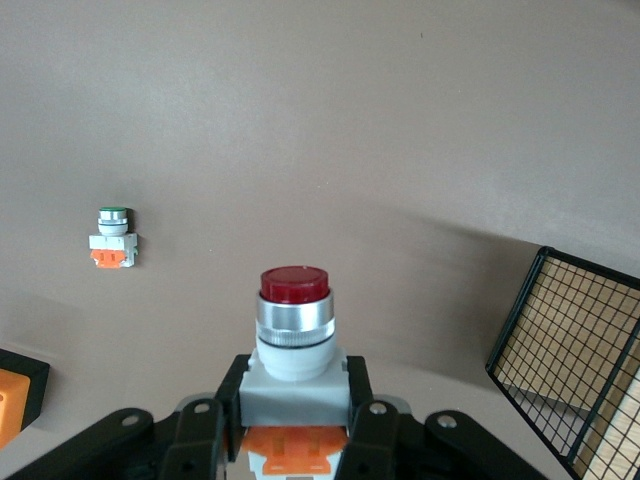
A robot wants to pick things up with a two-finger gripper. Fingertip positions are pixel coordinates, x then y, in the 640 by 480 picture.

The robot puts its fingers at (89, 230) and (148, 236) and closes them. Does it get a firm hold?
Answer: Yes

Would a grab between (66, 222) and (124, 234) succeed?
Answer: No

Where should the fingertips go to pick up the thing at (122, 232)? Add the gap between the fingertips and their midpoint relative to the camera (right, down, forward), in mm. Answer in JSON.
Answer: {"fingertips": [[92, 233], [144, 237]], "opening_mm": 57, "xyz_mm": [-223, -10, 421]}

